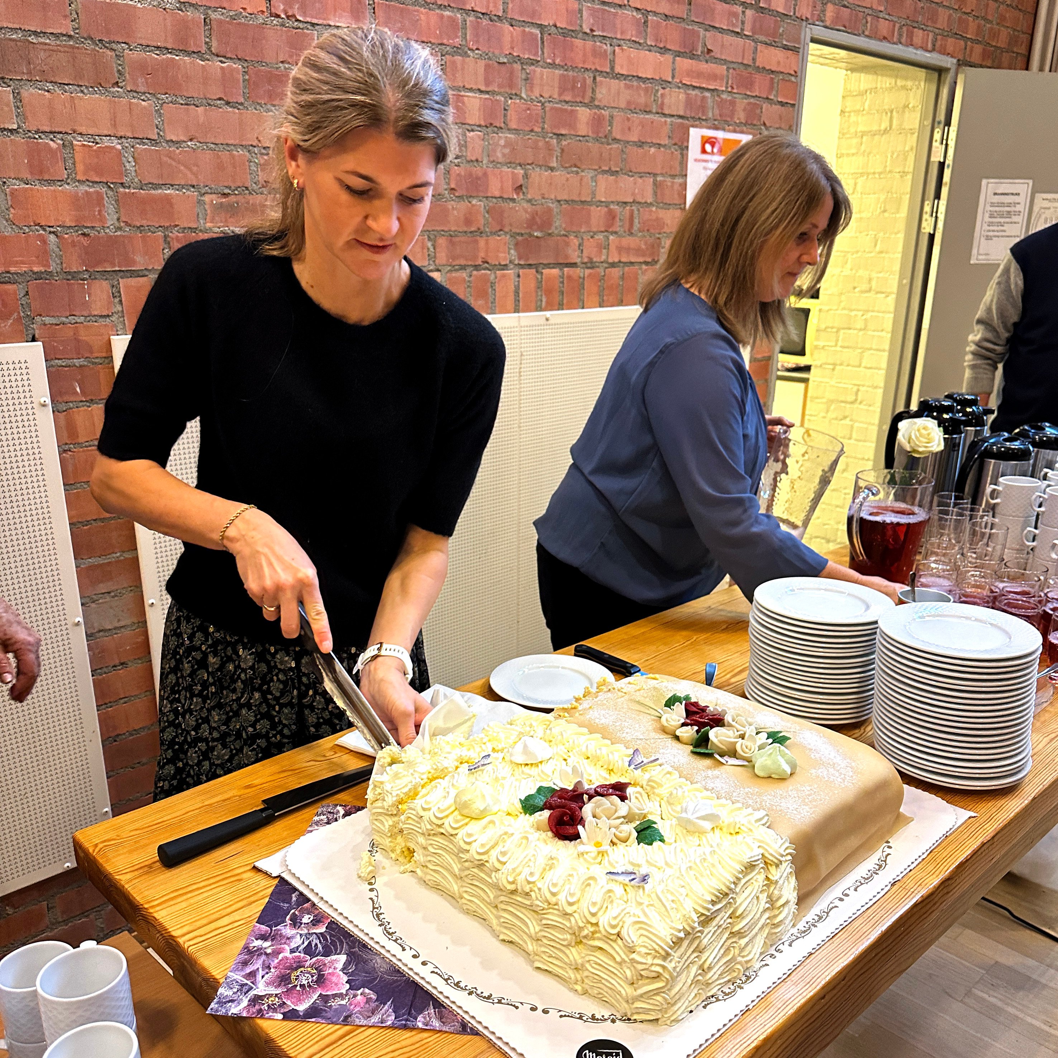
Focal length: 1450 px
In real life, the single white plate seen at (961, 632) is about 19 centimeters long.
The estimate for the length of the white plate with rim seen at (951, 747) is 17 centimeters.
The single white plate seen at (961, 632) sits 164 centimeters from the camera.
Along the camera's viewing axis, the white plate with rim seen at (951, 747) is 160 centimeters out.
